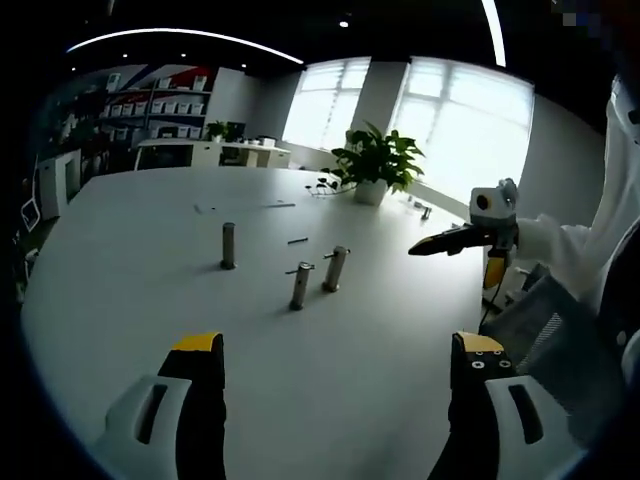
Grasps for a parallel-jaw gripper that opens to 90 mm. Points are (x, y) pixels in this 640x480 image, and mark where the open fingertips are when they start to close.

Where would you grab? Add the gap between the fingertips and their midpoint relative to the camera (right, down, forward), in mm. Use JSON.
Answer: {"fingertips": [[286, 274], [315, 297]], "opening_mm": 50, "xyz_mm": [-39, 49, 248]}

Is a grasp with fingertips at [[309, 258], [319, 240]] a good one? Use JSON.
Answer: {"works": false, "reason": "misses"}

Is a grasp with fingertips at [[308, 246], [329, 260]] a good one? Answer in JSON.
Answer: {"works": false, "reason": "misses"}

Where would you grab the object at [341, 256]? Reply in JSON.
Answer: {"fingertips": [[327, 262], [344, 273]]}

